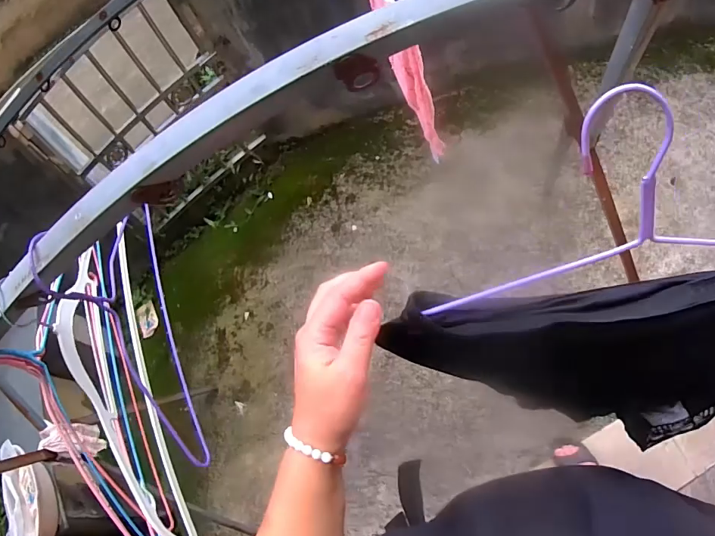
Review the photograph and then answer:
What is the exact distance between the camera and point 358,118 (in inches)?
79.23

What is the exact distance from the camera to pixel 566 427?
4.110 ft

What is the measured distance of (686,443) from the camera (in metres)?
1.048

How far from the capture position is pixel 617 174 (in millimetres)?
1558

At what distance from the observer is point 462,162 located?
176.9 cm

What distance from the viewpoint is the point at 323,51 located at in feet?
0.870

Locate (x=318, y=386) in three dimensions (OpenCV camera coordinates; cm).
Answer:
(-3.1, 8.3, 33.1)

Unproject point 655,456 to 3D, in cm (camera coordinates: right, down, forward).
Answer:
(82.6, 57.1, 107.6)

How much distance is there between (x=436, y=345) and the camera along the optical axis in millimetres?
382

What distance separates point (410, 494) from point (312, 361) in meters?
0.175

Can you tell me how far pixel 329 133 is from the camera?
202.4 centimetres

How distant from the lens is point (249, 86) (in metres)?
0.275

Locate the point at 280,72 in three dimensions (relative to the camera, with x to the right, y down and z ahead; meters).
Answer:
(-0.055, -0.117, 0.270)
